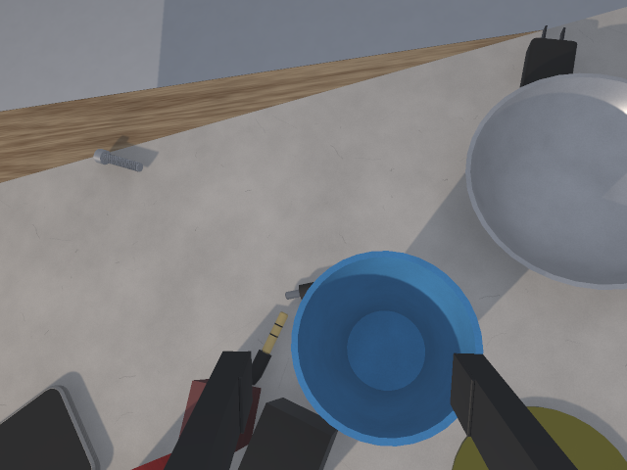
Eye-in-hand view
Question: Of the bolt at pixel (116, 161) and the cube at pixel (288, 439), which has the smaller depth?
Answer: the cube

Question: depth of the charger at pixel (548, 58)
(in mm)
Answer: 303 millimeters

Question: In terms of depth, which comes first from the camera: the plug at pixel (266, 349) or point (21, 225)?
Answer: the plug at pixel (266, 349)

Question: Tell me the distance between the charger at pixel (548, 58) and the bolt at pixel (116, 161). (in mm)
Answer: 344 millimeters

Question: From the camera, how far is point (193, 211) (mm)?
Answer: 339 millimeters

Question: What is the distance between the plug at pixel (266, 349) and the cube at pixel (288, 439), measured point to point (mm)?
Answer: 65 millimeters

